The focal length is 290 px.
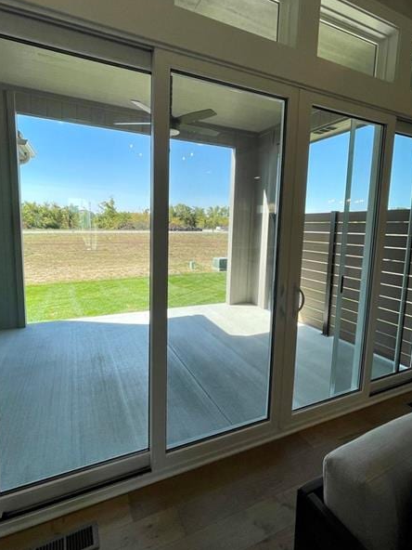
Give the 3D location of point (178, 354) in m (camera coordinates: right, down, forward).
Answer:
(-0.19, 0.54, 2.04)

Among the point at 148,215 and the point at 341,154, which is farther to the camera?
the point at 341,154

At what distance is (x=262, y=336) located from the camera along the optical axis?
2.28 metres

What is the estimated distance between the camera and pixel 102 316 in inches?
100

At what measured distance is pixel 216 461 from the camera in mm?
1961

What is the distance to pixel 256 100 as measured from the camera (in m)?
1.85

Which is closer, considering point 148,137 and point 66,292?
point 148,137

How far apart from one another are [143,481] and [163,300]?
3.50ft

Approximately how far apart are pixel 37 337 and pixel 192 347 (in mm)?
1143

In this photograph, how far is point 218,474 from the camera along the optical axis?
1.86m

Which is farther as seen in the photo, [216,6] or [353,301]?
[353,301]

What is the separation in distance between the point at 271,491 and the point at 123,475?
849mm

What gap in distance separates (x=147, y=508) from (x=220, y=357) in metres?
1.08

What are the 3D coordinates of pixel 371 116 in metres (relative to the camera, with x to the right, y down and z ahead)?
(1.19, -1.15, 2.05)

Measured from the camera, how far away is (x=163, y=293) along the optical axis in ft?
5.29

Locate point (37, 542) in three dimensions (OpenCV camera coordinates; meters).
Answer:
(-0.79, 1.25, 1.44)

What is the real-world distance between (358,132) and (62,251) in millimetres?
2414

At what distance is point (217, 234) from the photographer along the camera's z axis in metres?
2.19

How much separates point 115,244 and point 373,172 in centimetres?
211

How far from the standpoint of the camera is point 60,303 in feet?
7.37

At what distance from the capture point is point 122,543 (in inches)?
57.2
